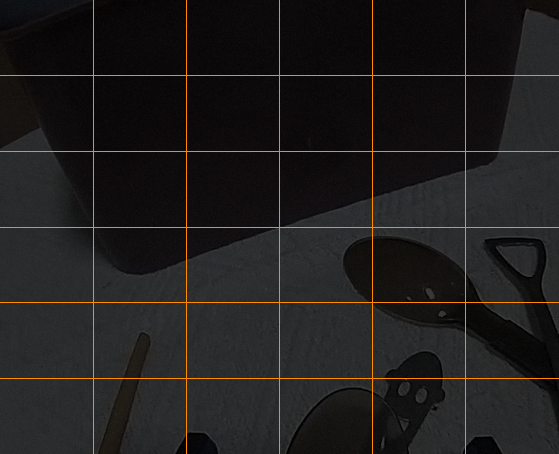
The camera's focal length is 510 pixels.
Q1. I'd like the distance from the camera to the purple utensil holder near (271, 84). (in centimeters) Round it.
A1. about 16 centimetres

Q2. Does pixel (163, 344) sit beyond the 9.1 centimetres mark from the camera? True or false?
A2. true

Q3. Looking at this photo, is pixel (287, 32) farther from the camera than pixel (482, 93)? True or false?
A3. false

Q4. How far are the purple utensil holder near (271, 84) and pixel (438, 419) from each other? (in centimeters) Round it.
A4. about 11 centimetres

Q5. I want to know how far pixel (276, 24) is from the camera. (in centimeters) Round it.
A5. about 14 centimetres

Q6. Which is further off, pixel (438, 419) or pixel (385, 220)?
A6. pixel (385, 220)

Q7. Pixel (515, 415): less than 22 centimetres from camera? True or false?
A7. true

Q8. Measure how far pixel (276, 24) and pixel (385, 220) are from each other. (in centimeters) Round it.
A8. about 9 centimetres

